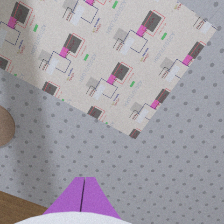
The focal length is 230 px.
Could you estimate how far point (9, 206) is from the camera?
1614 mm

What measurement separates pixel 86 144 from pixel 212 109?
219mm

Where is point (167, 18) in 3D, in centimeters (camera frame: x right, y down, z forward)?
(7.7, -13.1, 32.4)

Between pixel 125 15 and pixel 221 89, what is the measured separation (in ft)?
0.63

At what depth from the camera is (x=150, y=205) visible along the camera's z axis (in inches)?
18.27

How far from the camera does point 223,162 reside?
1.400ft

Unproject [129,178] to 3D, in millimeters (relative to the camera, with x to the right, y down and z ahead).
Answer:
(33, 126, 435)

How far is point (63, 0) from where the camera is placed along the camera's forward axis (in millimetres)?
308

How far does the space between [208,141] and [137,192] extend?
6.52 inches

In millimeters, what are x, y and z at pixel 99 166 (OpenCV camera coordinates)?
(-24, 102, 422)

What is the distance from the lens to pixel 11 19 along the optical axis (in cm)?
31.5

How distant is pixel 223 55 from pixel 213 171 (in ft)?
0.70

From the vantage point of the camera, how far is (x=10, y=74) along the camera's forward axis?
1.138 feet

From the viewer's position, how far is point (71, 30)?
1.064 ft

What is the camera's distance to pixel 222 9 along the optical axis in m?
0.32

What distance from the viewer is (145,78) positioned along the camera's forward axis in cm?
35.7
